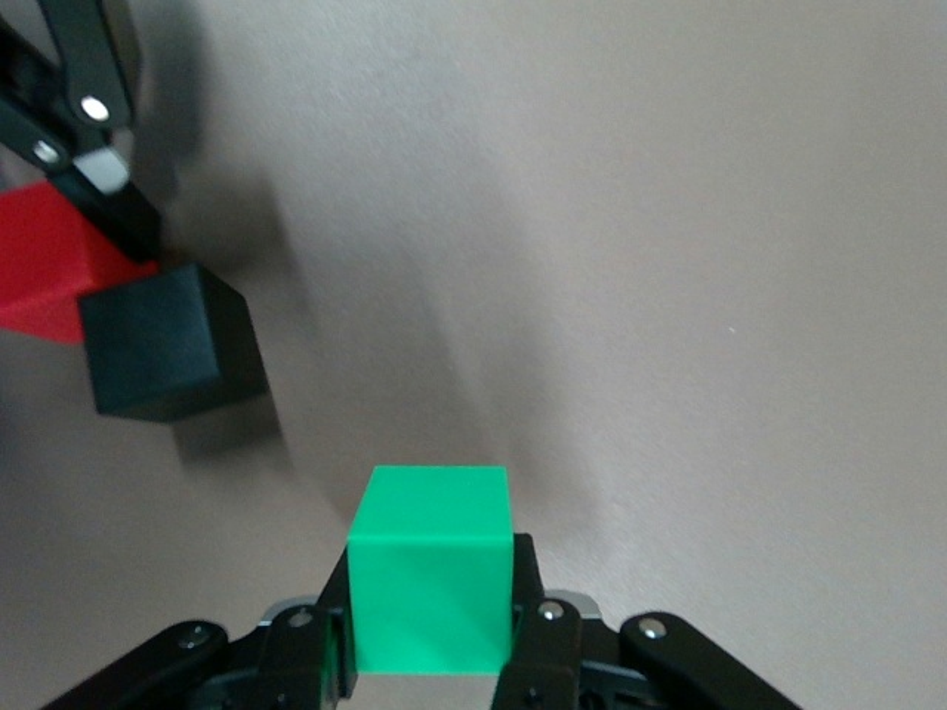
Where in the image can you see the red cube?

x=52, y=274

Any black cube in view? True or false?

True.

